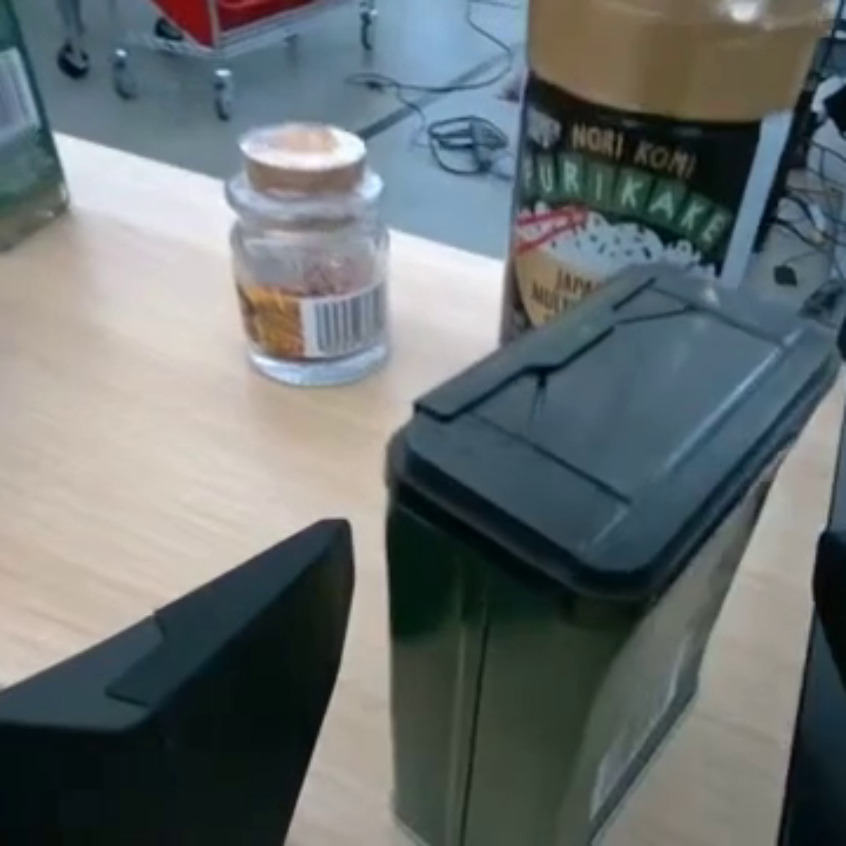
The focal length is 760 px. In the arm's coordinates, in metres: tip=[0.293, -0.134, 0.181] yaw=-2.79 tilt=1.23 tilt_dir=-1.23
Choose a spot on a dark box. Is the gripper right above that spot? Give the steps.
Dark box: pixel (598, 541)
Spot straight below the gripper: (591, 558)
Offset right in the image ≈ -0.004 m
Offset up in the image ≈ -0.026 m, after correcting for the viewing angle (in raw pixels, the point is above the landing spot)
Image right, in the arm's axes = (cos(yaw), sin(yaw)) = (cos(-2.79), sin(-2.79)) = (-0.939, -0.344)
Image up, in the arm's axes = (-sin(yaw), cos(yaw)) = (0.344, -0.939)
Move = offset right × image right + offset up × image up = -0.004 × (-0.939, -0.344) + (-0.026) × (0.344, -0.939) = (-0.005, 0.026) m
Target = tip + move = (0.293, -0.134) + (-0.005, 0.026) = (0.288, -0.108) m
Distance to move = √((-0.005)² + 0.026²) = 0.026 m
Lined up (within 0.02 m)? 0.026 ≥ 0.02, so no
